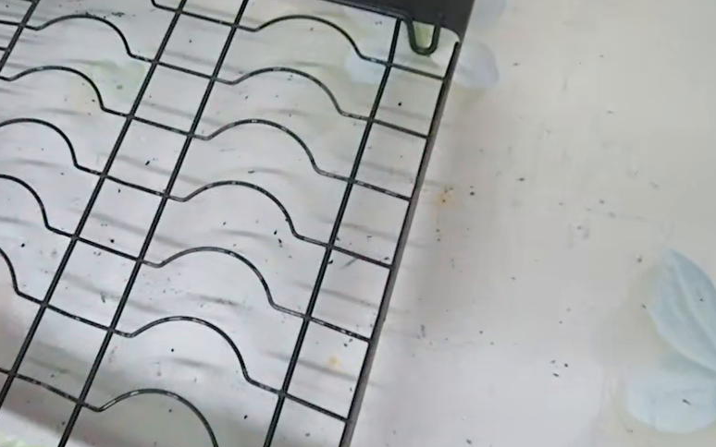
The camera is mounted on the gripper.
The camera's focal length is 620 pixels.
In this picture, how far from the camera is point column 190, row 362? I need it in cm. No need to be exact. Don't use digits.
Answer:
thirty centimetres
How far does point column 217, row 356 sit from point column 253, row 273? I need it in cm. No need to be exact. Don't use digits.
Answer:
four centimetres
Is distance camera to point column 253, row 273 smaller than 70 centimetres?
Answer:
yes
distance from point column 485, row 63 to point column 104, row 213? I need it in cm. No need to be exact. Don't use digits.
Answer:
twenty-three centimetres
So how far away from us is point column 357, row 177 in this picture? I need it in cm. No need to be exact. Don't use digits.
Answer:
thirty-two centimetres
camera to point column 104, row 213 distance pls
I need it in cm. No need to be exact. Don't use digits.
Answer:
thirty-one centimetres
